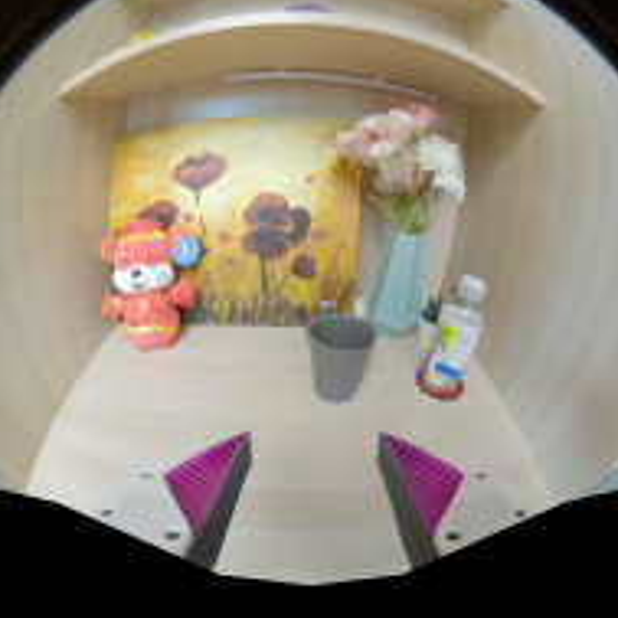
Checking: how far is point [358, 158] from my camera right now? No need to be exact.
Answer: 15 inches
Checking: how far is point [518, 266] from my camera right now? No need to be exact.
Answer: 14 inches
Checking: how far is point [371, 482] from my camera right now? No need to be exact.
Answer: 11 inches
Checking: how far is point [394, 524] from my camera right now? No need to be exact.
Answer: 9 inches
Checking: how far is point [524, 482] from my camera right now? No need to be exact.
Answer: 10 inches
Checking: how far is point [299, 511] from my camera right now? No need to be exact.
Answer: 10 inches
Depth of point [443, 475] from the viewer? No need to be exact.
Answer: 4 inches
